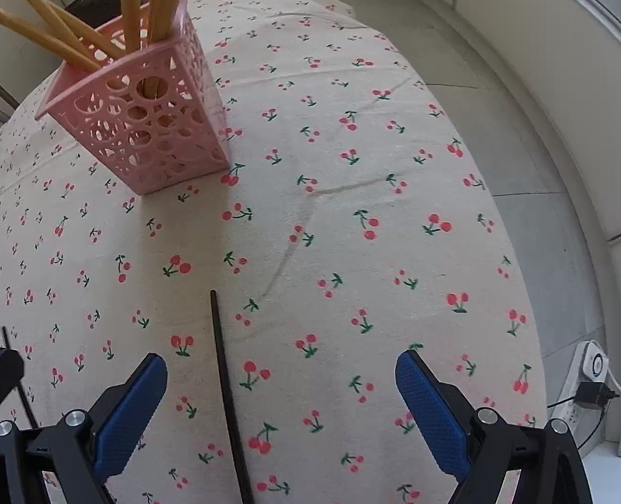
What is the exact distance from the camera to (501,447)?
52mm

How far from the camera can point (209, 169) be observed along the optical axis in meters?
0.17

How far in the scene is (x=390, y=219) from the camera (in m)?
0.16

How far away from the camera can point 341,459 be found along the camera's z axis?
4.76 inches

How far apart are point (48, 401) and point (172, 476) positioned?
0.378 ft

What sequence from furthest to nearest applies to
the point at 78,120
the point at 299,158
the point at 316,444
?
the point at 299,158 → the point at 316,444 → the point at 78,120

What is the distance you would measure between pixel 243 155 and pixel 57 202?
6.77 inches

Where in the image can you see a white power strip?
(568,410)

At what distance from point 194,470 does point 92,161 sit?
244 mm

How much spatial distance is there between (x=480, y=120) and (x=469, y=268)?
0.55m

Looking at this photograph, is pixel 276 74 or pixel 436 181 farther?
pixel 276 74

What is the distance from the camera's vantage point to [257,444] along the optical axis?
4.91 inches

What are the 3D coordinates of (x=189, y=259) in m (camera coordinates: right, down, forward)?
(-0.069, 0.004, 0.157)

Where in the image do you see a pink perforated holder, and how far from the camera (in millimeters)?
(144, 119), 115 millimeters

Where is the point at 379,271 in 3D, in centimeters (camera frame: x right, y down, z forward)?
(3.6, 1.0, 15.2)

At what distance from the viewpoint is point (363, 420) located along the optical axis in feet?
0.42

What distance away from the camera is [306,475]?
0.388ft

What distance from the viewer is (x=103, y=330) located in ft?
0.48

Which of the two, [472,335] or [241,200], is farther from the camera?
[241,200]
